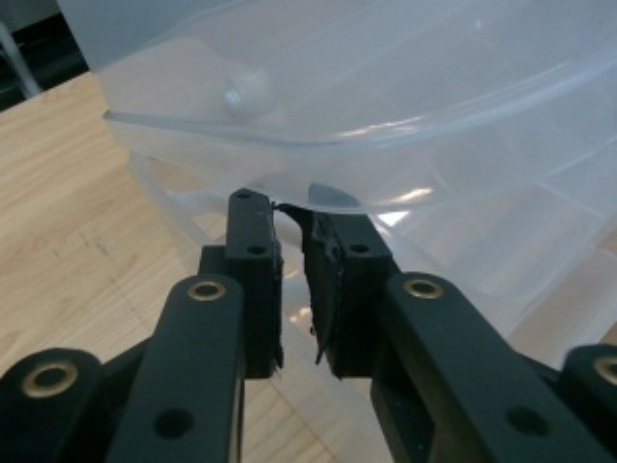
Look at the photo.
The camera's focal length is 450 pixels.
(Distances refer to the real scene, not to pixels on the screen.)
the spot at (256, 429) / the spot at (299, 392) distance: 1.1 in
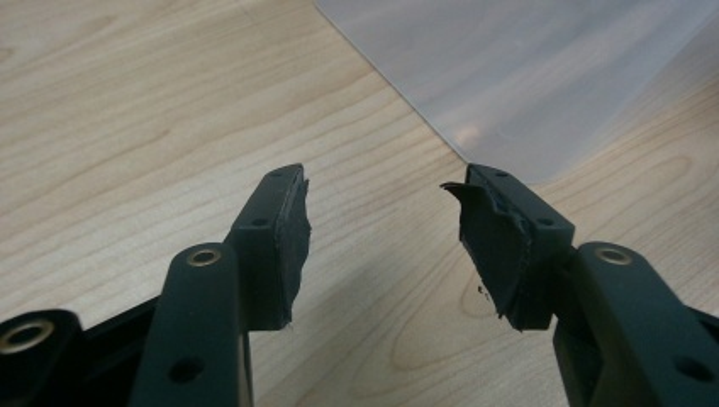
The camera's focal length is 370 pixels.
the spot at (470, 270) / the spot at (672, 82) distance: 6.1 in
